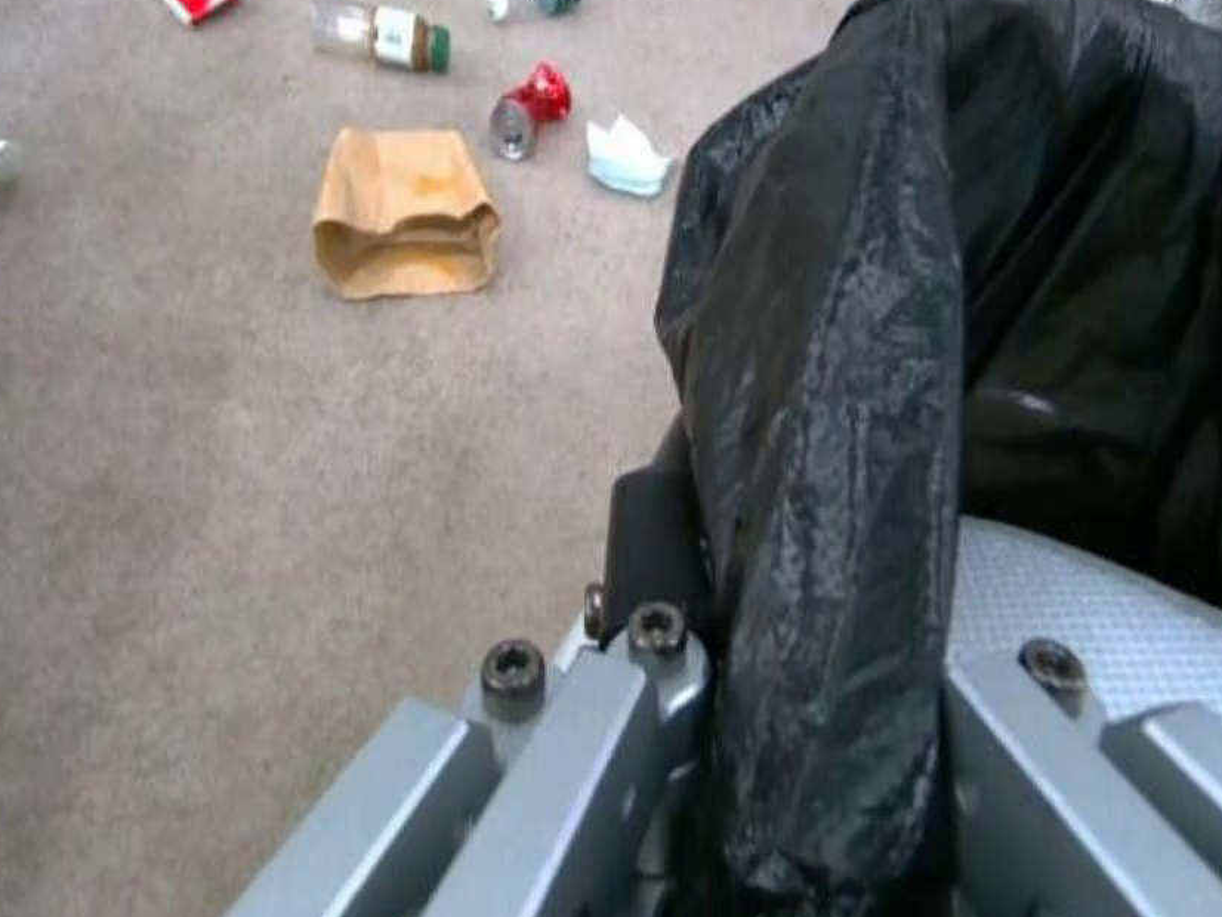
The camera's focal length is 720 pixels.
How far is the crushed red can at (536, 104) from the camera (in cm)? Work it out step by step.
Real span ≈ 11.8 cm
Edges: (492, 149), (564, 77)
Span in pixels = √((564 − 492)² + (149 − 77)²) = 102 px
Distance from the camera = focal length × real span / span in pixels = 720 × 11.8 / 102 = 83.3 cm
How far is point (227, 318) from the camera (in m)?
0.66
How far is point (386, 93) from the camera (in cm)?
90.2
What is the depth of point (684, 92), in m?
1.05
